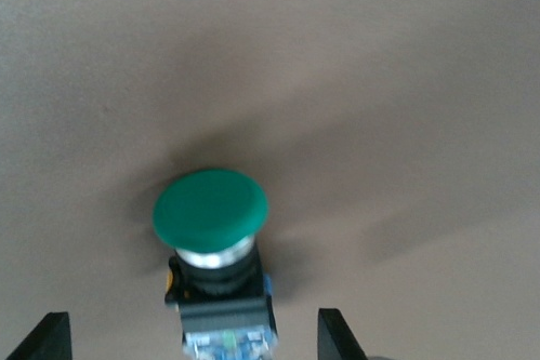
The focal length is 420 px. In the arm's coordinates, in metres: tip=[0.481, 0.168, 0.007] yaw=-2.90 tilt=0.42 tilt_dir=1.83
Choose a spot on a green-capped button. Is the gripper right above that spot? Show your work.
Green-capped button: pixel (213, 208)
Going straight down, the gripper lands at: (196, 319)
Gap right in the picture ≈ 0.008 m
Gap up in the picture ≈ 0.054 m
Picture right, in the arm's axes = (cos(yaw), sin(yaw)) = (cos(-2.90), sin(-2.90)) = (-0.971, -0.239)
Picture up, in the arm's axes = (-sin(yaw), cos(yaw)) = (0.239, -0.971)
Move = gap right * picture right + gap up * picture up = 0.008 * (-0.971, -0.239) + 0.054 * (0.239, -0.971) = (0.005, -0.054) m
Goal = tip + move = (0.481, 0.168) + (0.005, -0.054) = (0.486, 0.114) m
Distance to move = sqrt(0.005^2 + (-0.054)^2) = 0.054 m
Lined up (within 0.02 m)? 0.054 >= 0.02, so no
